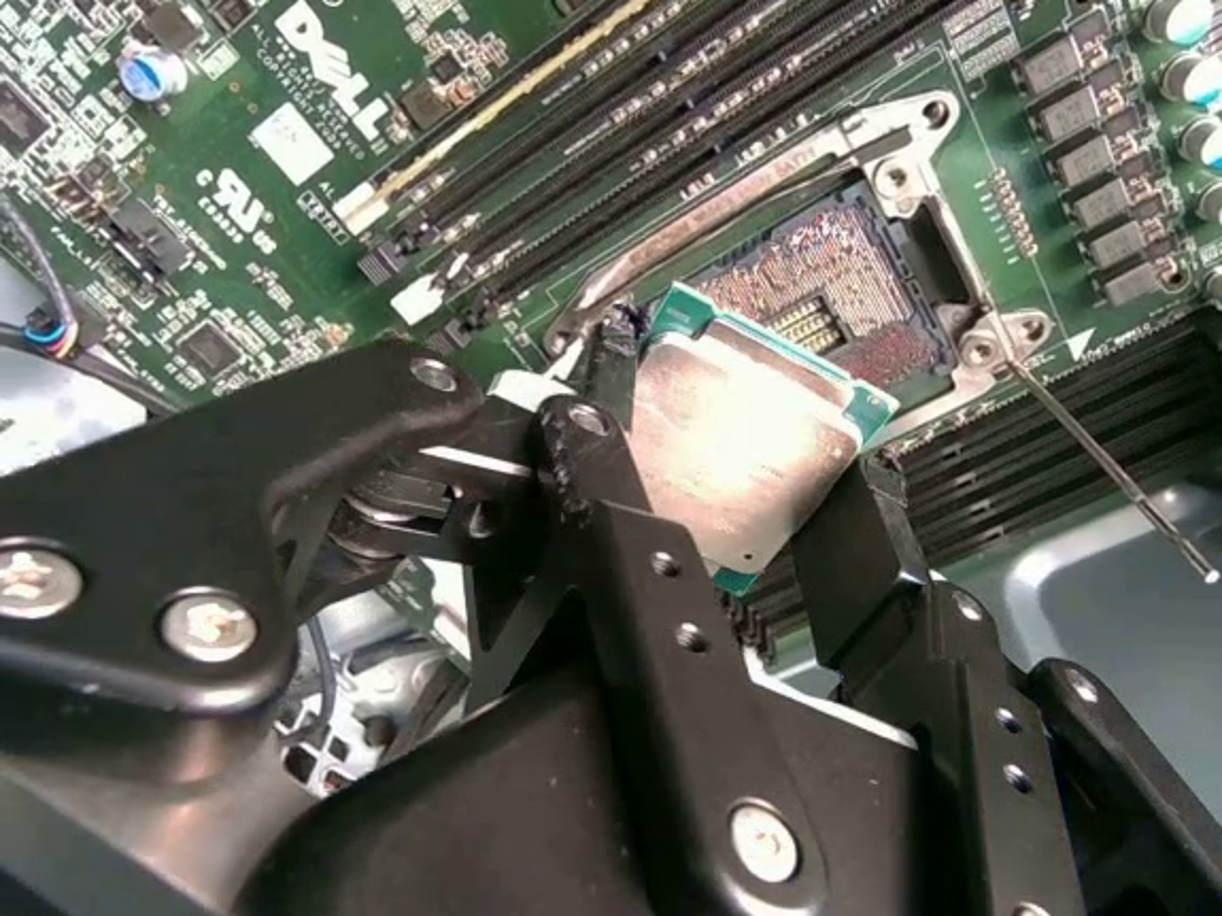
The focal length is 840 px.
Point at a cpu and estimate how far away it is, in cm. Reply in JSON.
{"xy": [757, 428], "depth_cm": 14.4}
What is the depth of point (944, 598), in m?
0.121
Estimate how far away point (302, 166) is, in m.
0.177
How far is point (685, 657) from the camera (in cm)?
7.7
